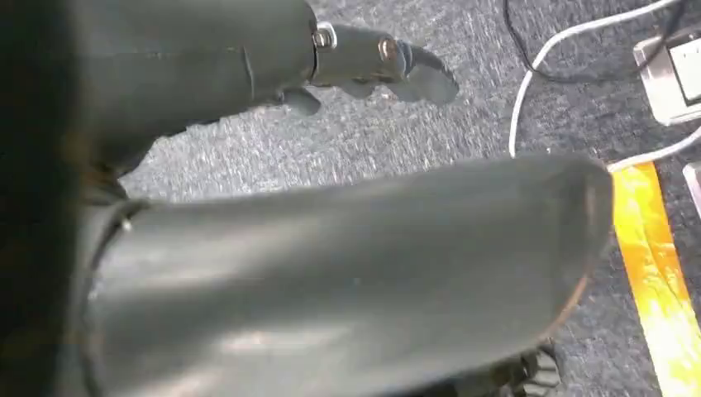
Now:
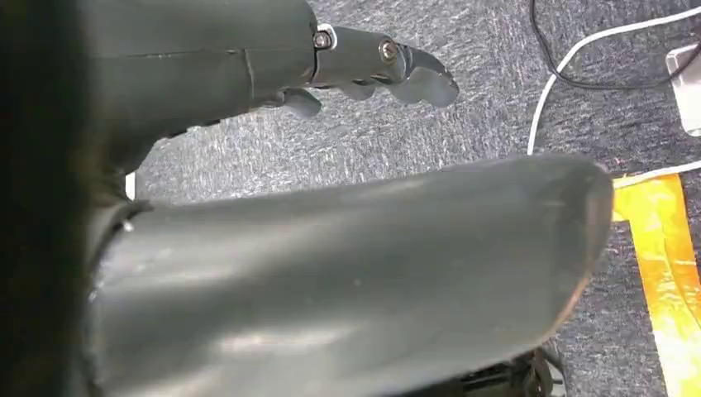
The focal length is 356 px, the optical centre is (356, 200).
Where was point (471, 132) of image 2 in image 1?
[454, 130]
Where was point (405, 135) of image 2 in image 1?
[390, 136]
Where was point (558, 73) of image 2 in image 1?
[534, 69]
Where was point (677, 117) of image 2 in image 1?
[647, 106]
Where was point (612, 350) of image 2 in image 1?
[601, 334]
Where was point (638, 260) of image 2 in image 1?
[620, 246]
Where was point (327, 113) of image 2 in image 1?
[313, 119]
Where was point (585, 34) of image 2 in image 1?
[557, 30]
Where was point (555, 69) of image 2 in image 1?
[530, 65]
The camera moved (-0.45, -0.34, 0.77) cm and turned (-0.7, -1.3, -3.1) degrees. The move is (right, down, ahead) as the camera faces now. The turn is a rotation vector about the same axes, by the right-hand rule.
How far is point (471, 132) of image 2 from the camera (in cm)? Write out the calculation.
Same point in image 1: (454, 130)
Lens distortion: small
Corrected for the turn = (454, 130) rotated by (0.7, 1.3, 3.1) degrees = (467, 131)
Parallax in x = 467 − 471 = -4 px, too small to triangulate
Depth ≈ 51.2 cm
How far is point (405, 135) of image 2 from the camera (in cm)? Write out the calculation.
Same point in image 1: (390, 136)
Lens distortion: small
Corrected for the turn = (390, 136) rotated by (0.7, 1.3, 3.1) degrees = (402, 133)
Parallax in x = 402 − 405 = -3 px, too small to triangulate
Depth ≈ 57.2 cm
